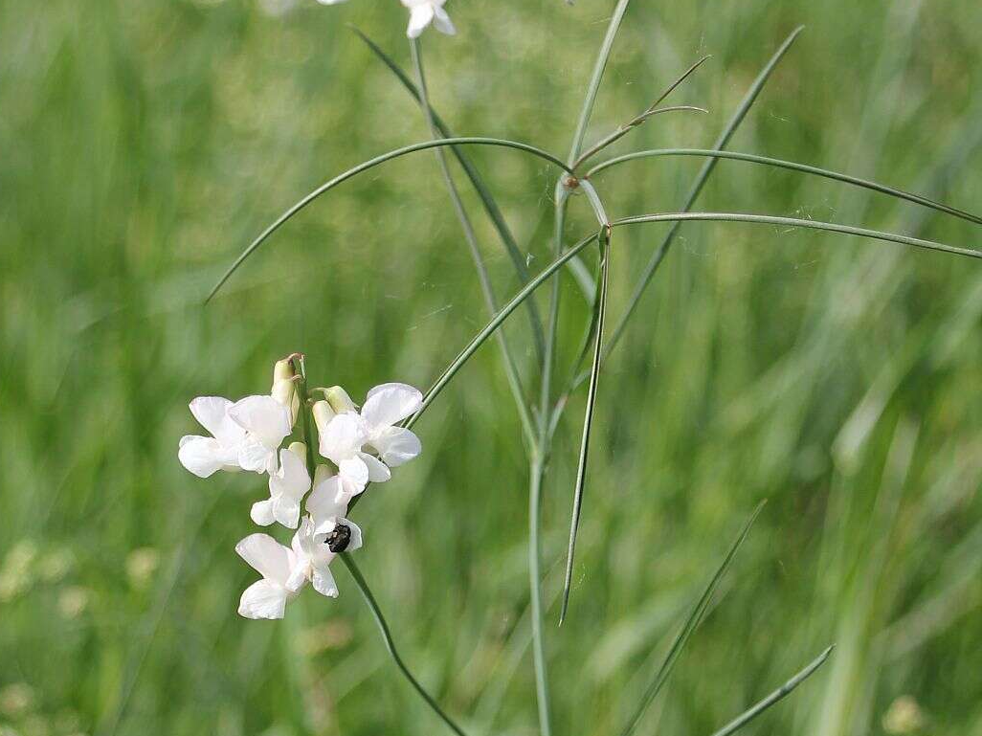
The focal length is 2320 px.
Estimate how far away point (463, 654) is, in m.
0.759
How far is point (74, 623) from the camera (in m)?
0.723
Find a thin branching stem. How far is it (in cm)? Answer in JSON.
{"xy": [423, 689], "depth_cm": 50.8}
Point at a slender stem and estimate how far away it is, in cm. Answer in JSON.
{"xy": [626, 3], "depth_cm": 41.7}
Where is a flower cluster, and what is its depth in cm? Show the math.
Position in the image: (302, 473)
Edges: (247, 617), (333, 387)
Apparent size = √((333 − 247)² + (617 − 387)²) = 246 px
Real size ≈ 4.5 cm
Depth = focal length × real size ÷ apparent size = 2320 × 4.5 ÷ 246 = 42.4 cm
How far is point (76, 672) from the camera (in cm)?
73.9
